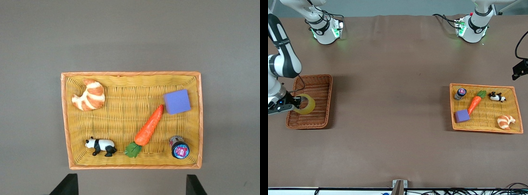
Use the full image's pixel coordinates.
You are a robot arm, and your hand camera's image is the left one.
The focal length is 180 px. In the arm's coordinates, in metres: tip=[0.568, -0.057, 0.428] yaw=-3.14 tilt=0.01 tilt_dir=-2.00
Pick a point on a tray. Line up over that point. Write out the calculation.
Tray: at (66, 118)
Going straight down, the gripper lands at: (140, 124)
Offset right in the image: about -0.214 m
Offset up in the image: about 0.027 m
Image right, in the arm's axes = (cos(yaw), sin(yaw)) = (cos(-3.14), sin(-3.14)) = (-1.000, -0.002)
Image up, in the arm's axes = (-sin(yaw), cos(yaw)) = (0.002, -1.000)
Move = offset right * image right + offset up * image up = -0.214 * (-1.000, -0.002) + 0.027 * (0.002, -1.000) = (0.214, -0.027) m
Target = tip + move = (0.568, -0.057) + (0.214, -0.027) = (0.782, -0.084) m
Distance to move = sqrt(0.214^2 + (-0.027)^2) = 0.216 m
Lined up to begin with (within 0.02 m)? 0.216 >= 0.02, so no
